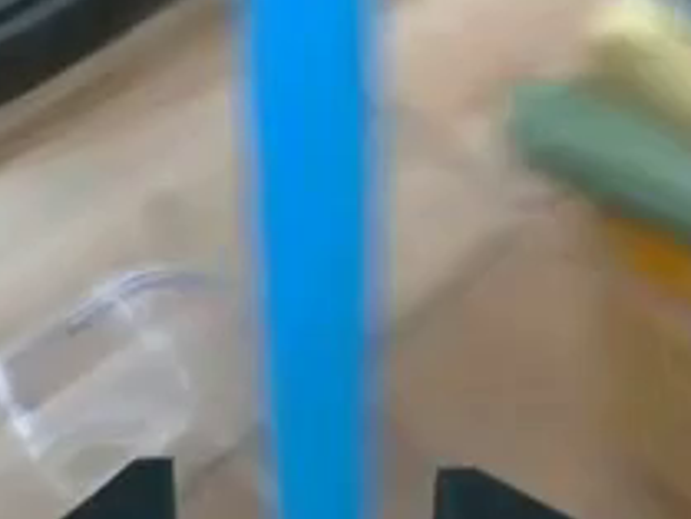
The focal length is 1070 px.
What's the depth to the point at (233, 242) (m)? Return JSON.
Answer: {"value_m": 0.272}
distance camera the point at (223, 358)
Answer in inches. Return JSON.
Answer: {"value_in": 9.9}
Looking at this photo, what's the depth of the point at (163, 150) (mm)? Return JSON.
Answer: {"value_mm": 291}
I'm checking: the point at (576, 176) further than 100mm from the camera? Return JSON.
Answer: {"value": true}
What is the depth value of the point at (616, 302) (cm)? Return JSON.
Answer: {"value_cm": 18.6}
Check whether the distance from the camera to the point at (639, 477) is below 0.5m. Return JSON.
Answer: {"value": true}
